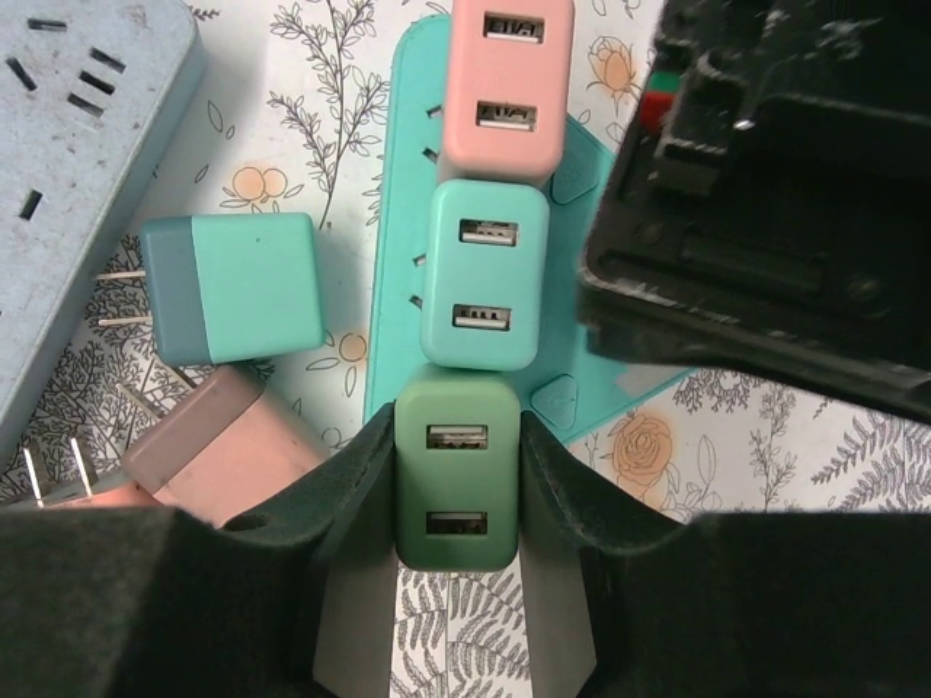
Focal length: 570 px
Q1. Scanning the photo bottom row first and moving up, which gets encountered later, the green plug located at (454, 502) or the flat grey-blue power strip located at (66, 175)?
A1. The flat grey-blue power strip.

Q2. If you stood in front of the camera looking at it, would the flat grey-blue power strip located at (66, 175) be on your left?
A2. No.

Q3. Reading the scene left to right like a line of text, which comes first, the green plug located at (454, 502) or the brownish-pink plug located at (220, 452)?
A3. The brownish-pink plug.

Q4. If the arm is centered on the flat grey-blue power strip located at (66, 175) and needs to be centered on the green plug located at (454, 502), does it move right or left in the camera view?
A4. Right.

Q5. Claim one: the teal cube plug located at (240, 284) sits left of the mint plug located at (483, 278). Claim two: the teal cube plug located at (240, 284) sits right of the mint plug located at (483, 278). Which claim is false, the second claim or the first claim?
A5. The second claim.

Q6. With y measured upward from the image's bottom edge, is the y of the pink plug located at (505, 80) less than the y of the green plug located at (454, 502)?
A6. No.

